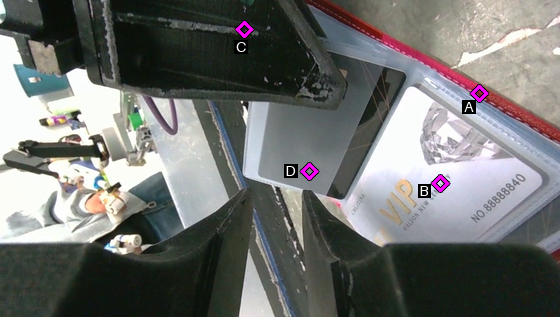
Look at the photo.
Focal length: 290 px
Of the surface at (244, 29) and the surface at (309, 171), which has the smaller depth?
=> the surface at (244, 29)
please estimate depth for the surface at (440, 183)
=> 11.2 cm
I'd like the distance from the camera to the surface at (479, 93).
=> 10.2 cm
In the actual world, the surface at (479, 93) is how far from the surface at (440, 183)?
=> 3.6 cm
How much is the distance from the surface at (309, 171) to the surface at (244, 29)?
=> 8.3 cm
